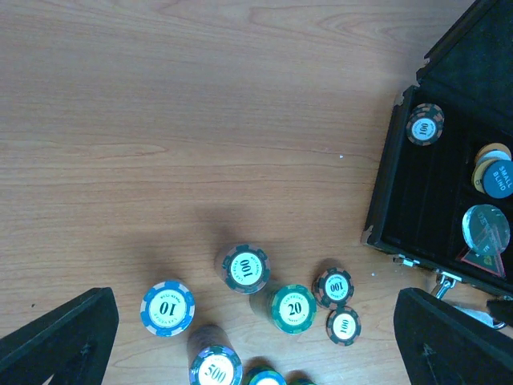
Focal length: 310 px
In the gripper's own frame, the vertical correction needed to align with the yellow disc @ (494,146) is 0.041 m down.
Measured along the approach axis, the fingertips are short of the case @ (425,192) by 0.271 m.
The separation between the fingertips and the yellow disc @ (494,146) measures 0.445 m.
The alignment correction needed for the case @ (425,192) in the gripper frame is 0.204 m to the right and 0.084 m down.
